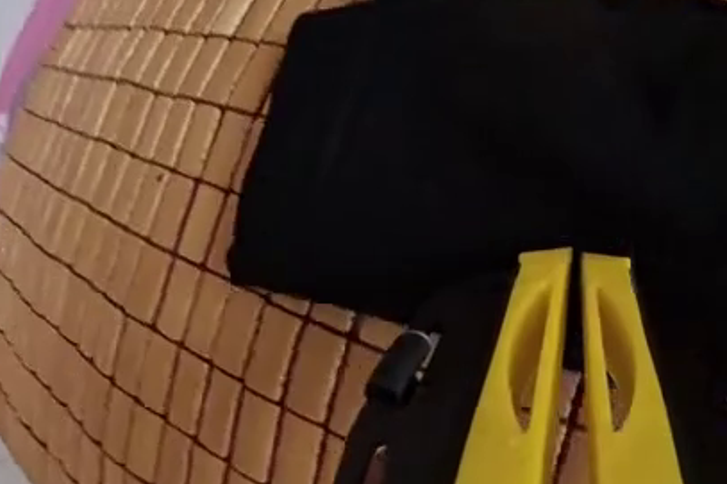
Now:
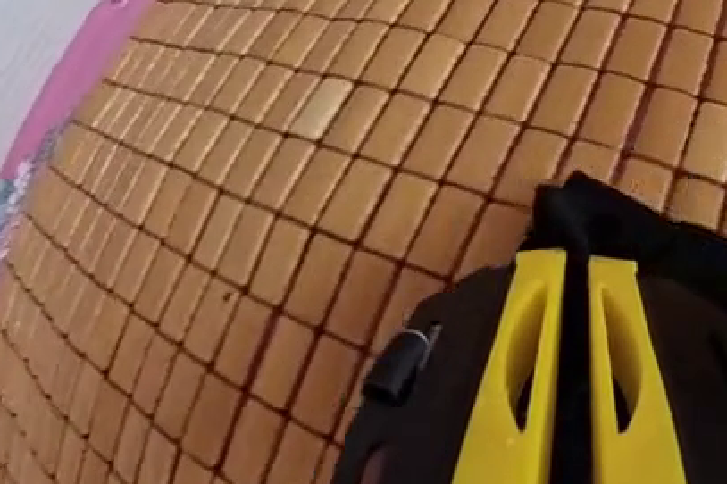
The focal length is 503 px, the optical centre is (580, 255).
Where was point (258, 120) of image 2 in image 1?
[187, 29]
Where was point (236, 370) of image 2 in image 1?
[166, 231]
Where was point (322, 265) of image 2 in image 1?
[231, 132]
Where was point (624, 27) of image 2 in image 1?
out of view
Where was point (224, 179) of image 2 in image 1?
[160, 80]
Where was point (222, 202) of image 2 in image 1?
[159, 99]
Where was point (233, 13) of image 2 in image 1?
out of view
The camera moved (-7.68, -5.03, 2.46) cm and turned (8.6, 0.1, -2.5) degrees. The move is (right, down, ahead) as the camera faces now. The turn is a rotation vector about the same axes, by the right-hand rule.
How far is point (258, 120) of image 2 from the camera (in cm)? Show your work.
In image 1: (187, 29)
Lens distortion: too large to triangulate
Estimated depth ~ 28.6 cm
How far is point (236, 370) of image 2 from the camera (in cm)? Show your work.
In image 1: (166, 231)
Lens distortion: too large to triangulate
Estimated depth ~ 23.1 cm
